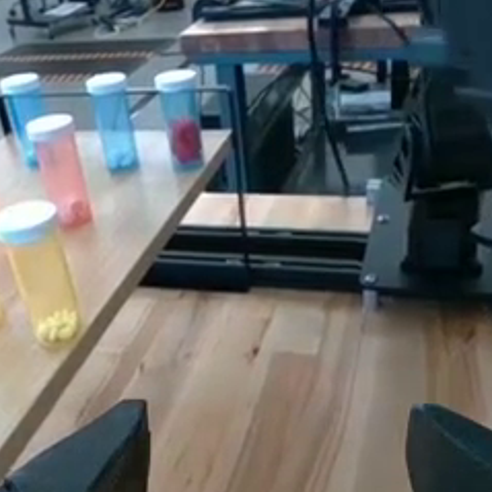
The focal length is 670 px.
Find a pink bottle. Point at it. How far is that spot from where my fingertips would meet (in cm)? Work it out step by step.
Where the fingertips would meet: at (292, 434), depth ≈ 11.0 cm
Pink bottle: at (50, 130), depth ≈ 37.0 cm
Forward = object depth - fingertip depth = 37.0 - 11.0 = 26.0 cm
Right of the fingertips ≈ -11.0 cm
Down from the fingertips ≈ -12.3 cm
Straight-line distance = √(forward² + right² + down²) = √(26.0² + (-11.0)² + (-12.3)²) = 30.8 cm
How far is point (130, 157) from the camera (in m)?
0.455
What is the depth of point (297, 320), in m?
0.537
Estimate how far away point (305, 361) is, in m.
0.494
